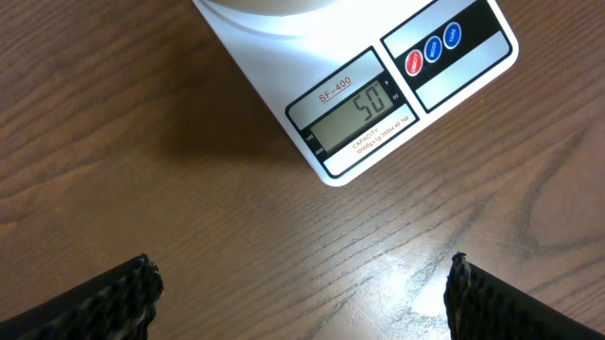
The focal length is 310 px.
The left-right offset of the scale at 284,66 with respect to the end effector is 0.5 in to the left.
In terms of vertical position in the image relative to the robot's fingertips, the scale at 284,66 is further up.
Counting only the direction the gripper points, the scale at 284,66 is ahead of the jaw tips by 4.9 in.
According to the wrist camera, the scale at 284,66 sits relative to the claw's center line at 1.8 in up.
